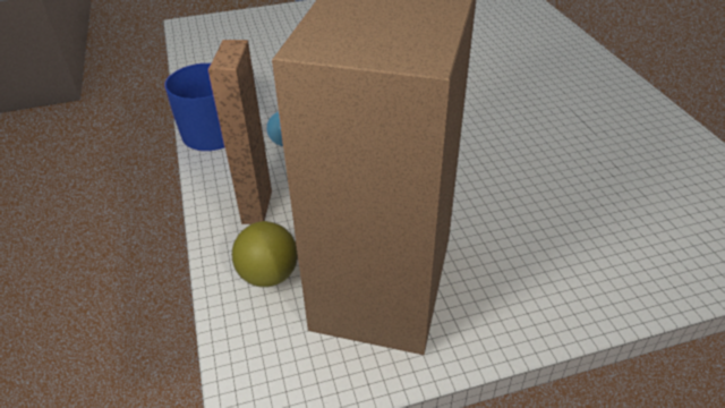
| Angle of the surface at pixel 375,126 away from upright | 0 degrees |
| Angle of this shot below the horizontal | 42 degrees |
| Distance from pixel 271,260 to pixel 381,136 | 0.192 m |
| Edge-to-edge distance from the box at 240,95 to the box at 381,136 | 0.081 m |
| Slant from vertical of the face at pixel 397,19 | 90 degrees |
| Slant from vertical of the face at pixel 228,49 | 90 degrees |
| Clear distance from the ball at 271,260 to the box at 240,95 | 0.038 m |
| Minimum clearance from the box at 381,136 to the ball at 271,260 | 0.025 m |
